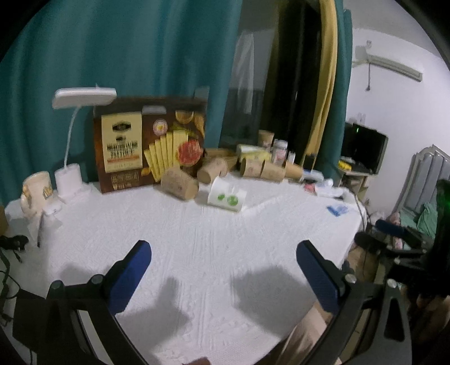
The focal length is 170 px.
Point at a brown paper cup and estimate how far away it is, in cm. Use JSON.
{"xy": [177, 183], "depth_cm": 42.6}
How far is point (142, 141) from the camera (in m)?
0.42
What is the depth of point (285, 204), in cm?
48.3
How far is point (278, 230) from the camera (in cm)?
37.7
